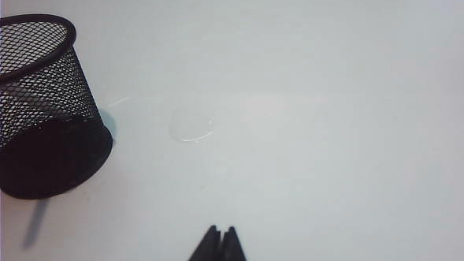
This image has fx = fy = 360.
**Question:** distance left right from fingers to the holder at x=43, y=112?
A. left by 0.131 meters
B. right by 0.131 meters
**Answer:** A

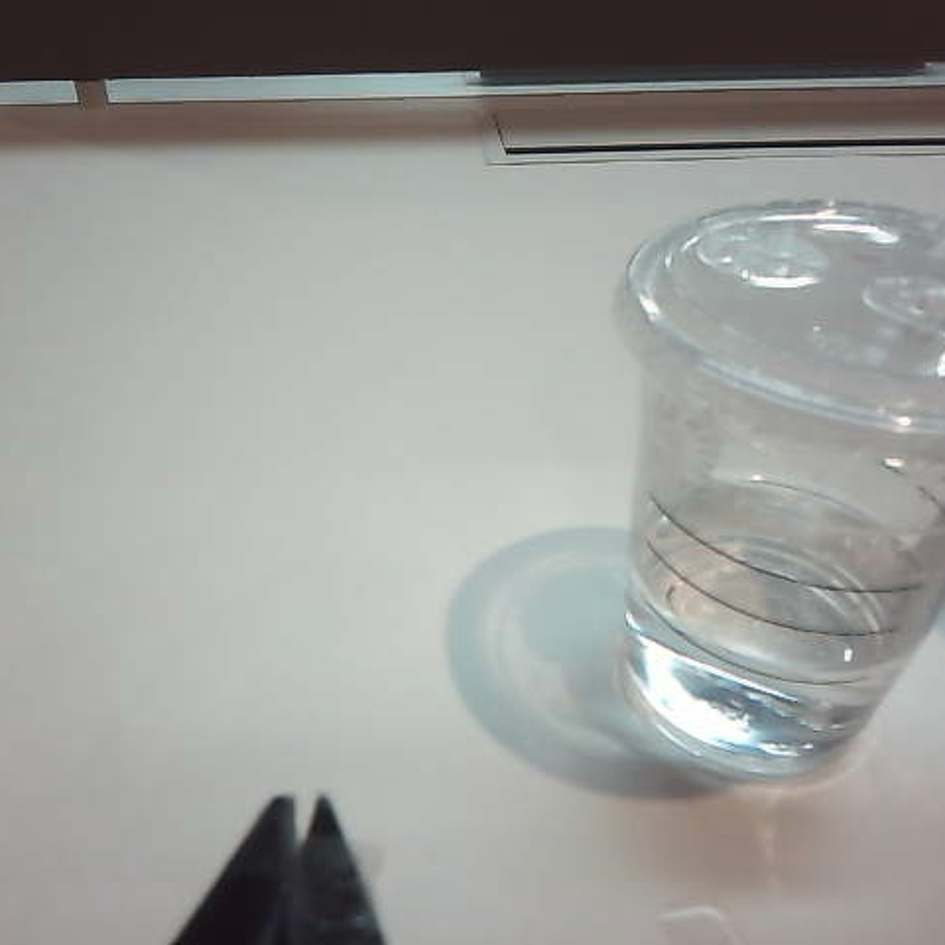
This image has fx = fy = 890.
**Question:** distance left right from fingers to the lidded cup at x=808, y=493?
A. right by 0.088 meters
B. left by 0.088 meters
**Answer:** A

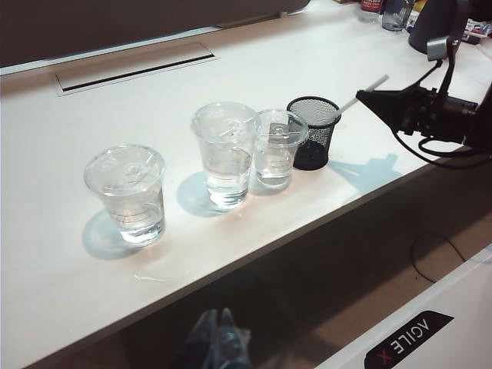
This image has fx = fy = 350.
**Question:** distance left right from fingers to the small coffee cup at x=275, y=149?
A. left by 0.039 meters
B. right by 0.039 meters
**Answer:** B

